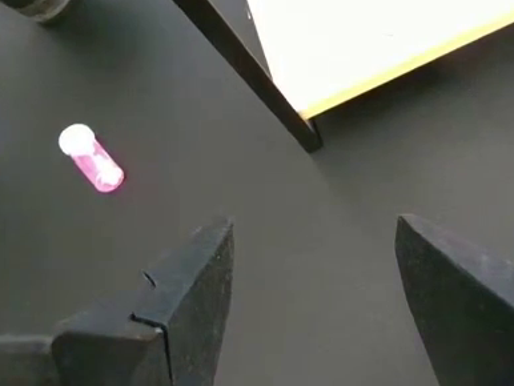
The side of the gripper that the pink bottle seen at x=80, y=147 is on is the left.
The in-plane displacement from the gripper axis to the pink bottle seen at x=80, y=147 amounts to 16.8 centimetres to the left and 4.7 centimetres down.
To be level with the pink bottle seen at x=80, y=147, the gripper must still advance 22.5 centimetres.
